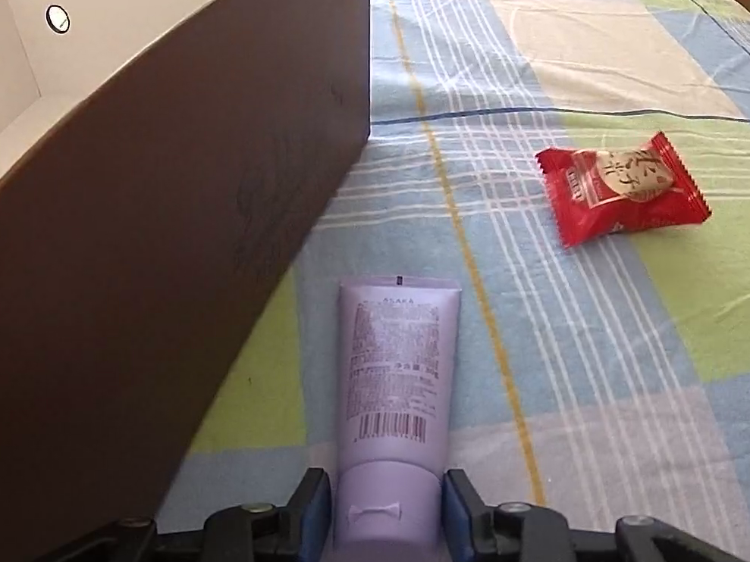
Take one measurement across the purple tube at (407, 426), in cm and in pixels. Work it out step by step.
True size ≈ 3.1 cm
Endpoints: (336, 423), (449, 428)
Apparent size = √((449 - 336)² + (428 - 423)²) = 113 px
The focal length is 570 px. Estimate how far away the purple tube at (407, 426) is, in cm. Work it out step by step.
Depth = focal length × true size / apparent size = 570 × 3.1 / 113 = 15.6 cm
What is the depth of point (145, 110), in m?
0.108
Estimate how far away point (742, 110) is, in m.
0.305
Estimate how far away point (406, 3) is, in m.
0.366
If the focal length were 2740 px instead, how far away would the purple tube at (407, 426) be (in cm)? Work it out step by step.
Depth = focal length × true size / apparent size = 2740 × 3.1 / 113 = 75.2 cm
